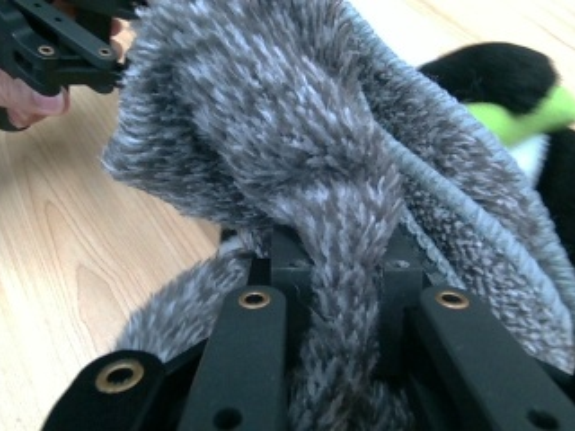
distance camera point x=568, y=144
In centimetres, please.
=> 11.6
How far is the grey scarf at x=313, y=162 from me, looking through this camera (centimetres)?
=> 8.0
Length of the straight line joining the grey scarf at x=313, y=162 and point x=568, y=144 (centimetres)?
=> 8.9
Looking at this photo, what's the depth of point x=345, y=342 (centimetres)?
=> 7.3
